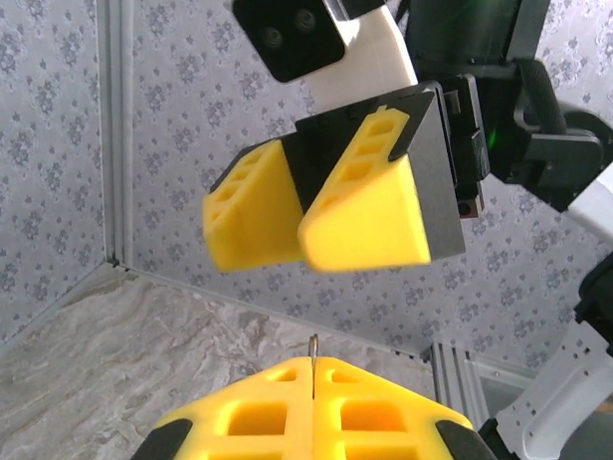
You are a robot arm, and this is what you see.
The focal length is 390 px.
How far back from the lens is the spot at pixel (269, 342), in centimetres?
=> Somewhere near 74.3cm.
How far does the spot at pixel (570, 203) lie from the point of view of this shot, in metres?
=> It's roughly 0.265m from the lens.
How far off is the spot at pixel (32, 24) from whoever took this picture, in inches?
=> About 20.7in.
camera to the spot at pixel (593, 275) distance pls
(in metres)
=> The depth is 0.401m.
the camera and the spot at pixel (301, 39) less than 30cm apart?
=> yes
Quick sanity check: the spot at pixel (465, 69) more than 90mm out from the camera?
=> yes
